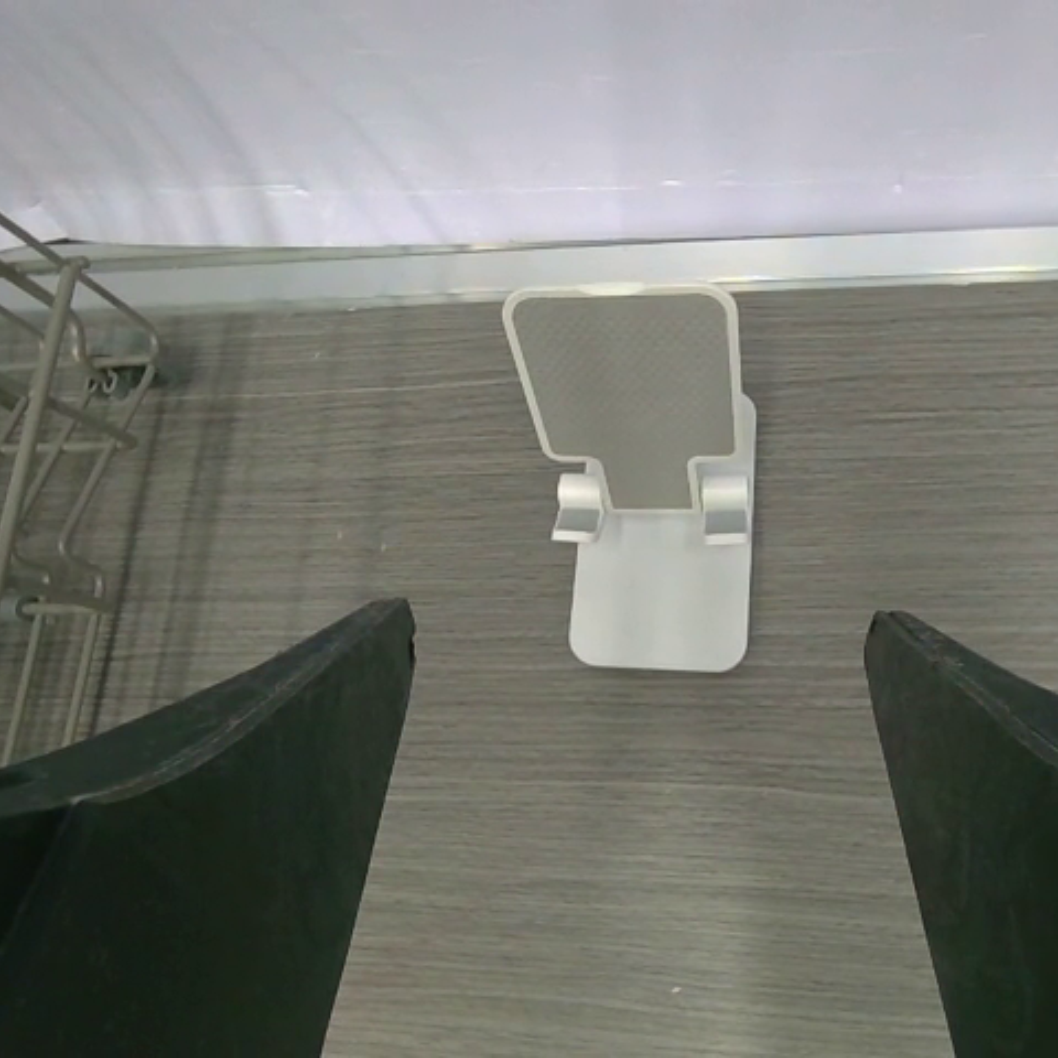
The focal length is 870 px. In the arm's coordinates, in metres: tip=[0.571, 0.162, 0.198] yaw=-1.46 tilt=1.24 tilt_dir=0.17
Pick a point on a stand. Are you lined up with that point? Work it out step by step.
Stand: at (644, 439)
Going straight down, the gripper lands at: (722, 746)
Gap right in the image ≈ -0.016 m
Gap up in the image ≈ 0.085 m
Image right, in the arm's axes = (cos(yaw), sin(yaw)) = (cos(-1.46), sin(-1.46)) = (0.111, -0.994)
Image up, in the arm's axes = (-sin(yaw), cos(yaw)) = (0.994, 0.111)
Move = gap right × image right + gap up × image up = -0.016 × (0.111, -0.994) + 0.085 × (0.994, 0.111) = (0.083, 0.025) m
Target = tip + move = (0.571, 0.162) + (0.083, 0.025) = (0.654, 0.187) m
Distance to move = √(0.083² + 0.025²) = 0.087 m
Lined up (within 0.02 m)? 0.087 ≥ 0.02, so no
